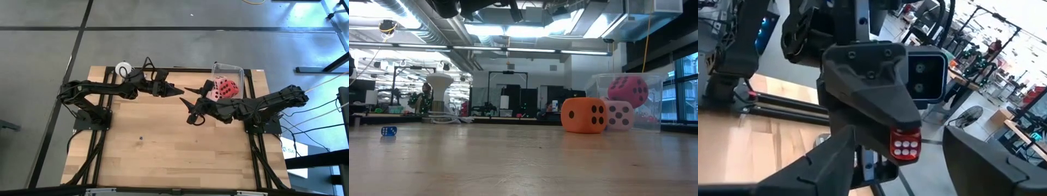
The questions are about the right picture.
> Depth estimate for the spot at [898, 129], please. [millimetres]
116 mm or so.
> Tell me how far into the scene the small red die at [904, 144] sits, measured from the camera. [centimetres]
Depth: 11.7 cm.
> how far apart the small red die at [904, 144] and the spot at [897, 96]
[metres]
0.032 m
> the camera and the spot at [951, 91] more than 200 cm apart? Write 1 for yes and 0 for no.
1
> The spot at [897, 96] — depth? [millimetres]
138 mm, roughly.
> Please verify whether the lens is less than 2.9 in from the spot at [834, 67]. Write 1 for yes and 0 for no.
0
